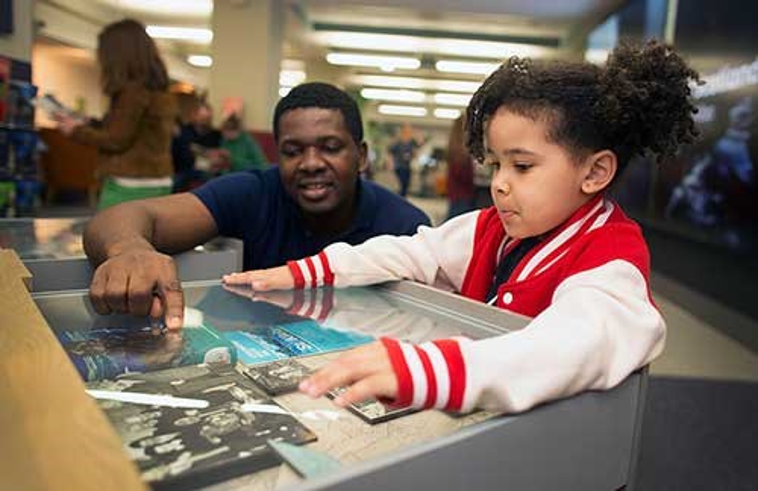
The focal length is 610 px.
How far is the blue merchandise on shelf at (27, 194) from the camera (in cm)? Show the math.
Opposite edges: (28, 178), (28, 215)
True size ~ 17.8 cm
Size in pixels = 215 - 178 = 37 px
Depth = focal length * true size / size in pixels = 610 * 17.8 / 37 = 293.5 cm
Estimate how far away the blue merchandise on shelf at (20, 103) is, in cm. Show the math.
Opposite edges: (22, 81), (18, 127)
True size ~ 22.0 cm
Size in pixels = sqrt((22 - 18)**2 + (127 - 81)**2) = 46 px
Depth = focal length * true size / size in pixels = 610 * 22.0 / 46 = 291.7 cm
